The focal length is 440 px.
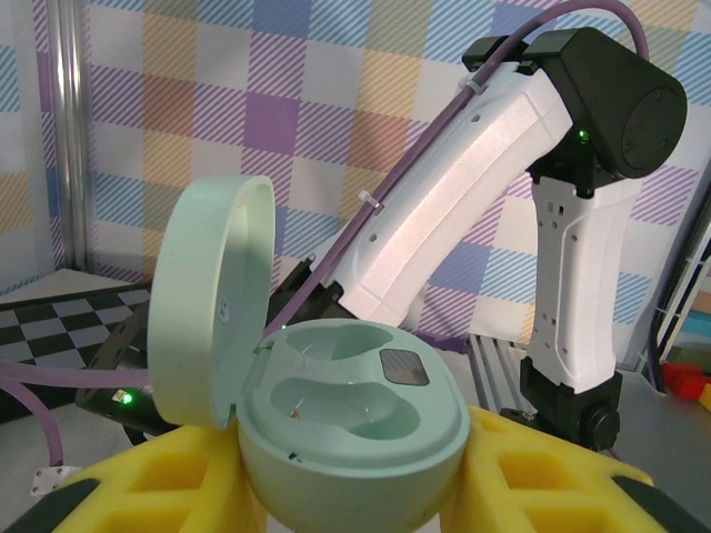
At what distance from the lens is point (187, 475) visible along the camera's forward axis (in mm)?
67

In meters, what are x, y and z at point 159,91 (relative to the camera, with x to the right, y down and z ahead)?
(-0.312, -0.290, 0.712)

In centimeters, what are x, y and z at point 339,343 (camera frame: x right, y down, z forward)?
(-0.2, 1.6, 9.5)

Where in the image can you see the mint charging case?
(356,426)

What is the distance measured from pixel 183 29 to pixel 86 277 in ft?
1.437

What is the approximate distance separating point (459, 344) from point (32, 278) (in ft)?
2.457

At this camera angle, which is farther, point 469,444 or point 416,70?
point 416,70

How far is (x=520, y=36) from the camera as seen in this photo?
26.6 centimetres

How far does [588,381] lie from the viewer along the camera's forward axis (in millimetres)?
390

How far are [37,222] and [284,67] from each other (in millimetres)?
486

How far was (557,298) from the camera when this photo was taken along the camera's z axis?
360 millimetres

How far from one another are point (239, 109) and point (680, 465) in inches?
31.08

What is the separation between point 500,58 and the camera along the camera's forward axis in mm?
271

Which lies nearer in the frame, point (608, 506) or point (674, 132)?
point (608, 506)

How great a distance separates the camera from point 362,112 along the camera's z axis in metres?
0.684

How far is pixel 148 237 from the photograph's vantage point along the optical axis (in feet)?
2.628

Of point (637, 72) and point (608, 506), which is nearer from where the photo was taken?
point (608, 506)

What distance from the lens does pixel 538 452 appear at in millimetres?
67
